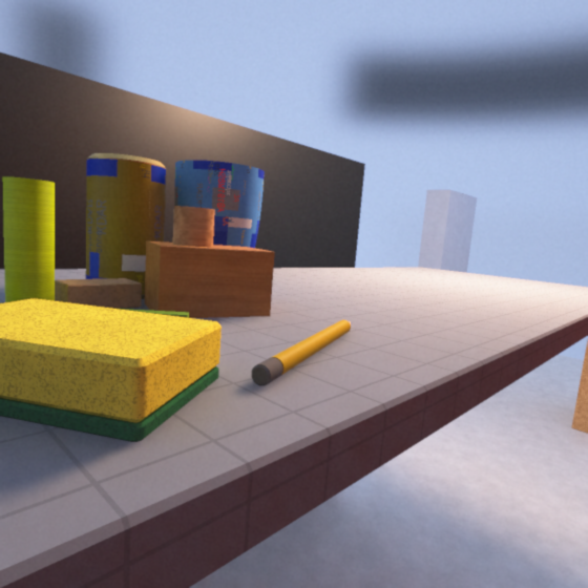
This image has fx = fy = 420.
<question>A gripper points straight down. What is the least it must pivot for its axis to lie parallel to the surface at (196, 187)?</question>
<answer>2°</answer>
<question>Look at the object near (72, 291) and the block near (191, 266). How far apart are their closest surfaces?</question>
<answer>0.005 m</answer>
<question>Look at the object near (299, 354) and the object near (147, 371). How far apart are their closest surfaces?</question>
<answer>0.015 m</answer>
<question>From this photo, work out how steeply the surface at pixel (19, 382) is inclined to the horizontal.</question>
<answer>90°</answer>
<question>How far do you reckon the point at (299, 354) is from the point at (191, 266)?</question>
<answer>0.131 m</answer>
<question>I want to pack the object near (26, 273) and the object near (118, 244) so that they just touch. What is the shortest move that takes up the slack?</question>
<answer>0.060 m</answer>
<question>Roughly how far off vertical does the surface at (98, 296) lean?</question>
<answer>0°</answer>
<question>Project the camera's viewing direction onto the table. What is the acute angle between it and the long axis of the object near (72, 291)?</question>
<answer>44°</answer>
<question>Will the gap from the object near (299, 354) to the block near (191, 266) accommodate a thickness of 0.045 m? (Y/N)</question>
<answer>Y</answer>
